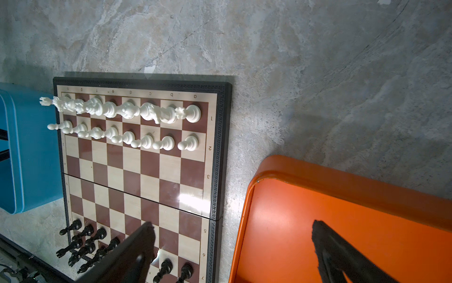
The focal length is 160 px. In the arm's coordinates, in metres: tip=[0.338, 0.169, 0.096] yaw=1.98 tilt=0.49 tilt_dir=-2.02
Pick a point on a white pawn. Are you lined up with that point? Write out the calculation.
White pawn: at (165, 143)
Where the gripper would land: (243, 203)
Error right in the image ≈ -0.099 m
Error up in the image ≈ 0.036 m
Image right, in the arm's axes = (cos(yaw), sin(yaw)) = (cos(1.98), sin(1.98)) = (-0.398, 0.917)
Image up, in the arm's axes = (-sin(yaw), cos(yaw)) = (-0.917, -0.398)
Move = error right × image right + error up × image up = -0.099 × (-0.398, 0.917) + 0.036 × (-0.917, -0.398) = (0.006, -0.105) m
Target = tip + move = (0.338, 0.169) + (0.006, -0.105) = (0.344, 0.064) m
Length of the move = √(0.006² + (-0.105)²) = 0.105 m
Lined up (within 0.02 m)? 0.105 ≥ 0.02, so no
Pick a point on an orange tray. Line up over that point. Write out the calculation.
Orange tray: at (394, 222)
Where the gripper would land: (243, 203)
Error right in the image ≈ 0.123 m
Error up in the image ≈ -0.023 m
Image right, in the arm's axes = (cos(yaw), sin(yaw)) = (cos(1.98), sin(1.98)) = (-0.398, 0.917)
Image up, in the arm's axes = (-sin(yaw), cos(yaw)) = (-0.917, -0.398)
Move = error right × image right + error up × image up = 0.123 × (-0.398, 0.917) + (-0.023) × (-0.917, -0.398) = (-0.028, 0.122) m
Target = tip + move = (0.338, 0.169) + (-0.028, 0.122) = (0.310, 0.291) m
Length of the move = √((-0.028)² + 0.122²) = 0.125 m
Lined up to begin with (within 0.02 m)? 0.125 ≥ 0.02, so no
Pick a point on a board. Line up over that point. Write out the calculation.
Board: at (126, 186)
Where the gripper would land: (243, 203)
Error right in the image ≈ -0.181 m
Error up in the image ≈ -0.025 m (as if seen from straight overhead; perspective puts the point's pixel above the landing spot)
Image right, in the arm's axes = (cos(yaw), sin(yaw)) = (cos(1.98), sin(1.98)) = (-0.398, 0.917)
Image up, in the arm's axes = (-sin(yaw), cos(yaw)) = (-0.917, -0.398)
Move = error right × image right + error up × image up = -0.181 × (-0.398, 0.917) + (-0.025) × (-0.917, -0.398) = (0.095, -0.156) m
Target = tip + move = (0.338, 0.169) + (0.095, -0.156) = (0.433, 0.013) m
Length of the move = √(0.095² + (-0.156)²) = 0.183 m
Lined up to begin with (within 0.02 m)? 0.183 ≥ 0.02, so no
